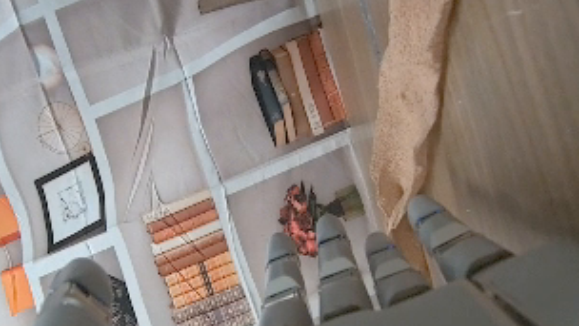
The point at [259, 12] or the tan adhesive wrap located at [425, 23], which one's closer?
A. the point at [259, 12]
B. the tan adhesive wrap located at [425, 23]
B
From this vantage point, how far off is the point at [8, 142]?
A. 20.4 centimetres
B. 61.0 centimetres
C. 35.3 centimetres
B
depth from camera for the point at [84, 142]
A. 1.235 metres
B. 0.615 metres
B
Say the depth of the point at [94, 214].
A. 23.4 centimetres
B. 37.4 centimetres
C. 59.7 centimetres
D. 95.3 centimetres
C
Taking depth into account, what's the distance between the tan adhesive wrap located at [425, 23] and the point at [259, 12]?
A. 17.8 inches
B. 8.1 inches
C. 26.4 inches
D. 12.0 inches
A
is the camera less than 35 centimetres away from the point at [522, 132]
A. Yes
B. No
A
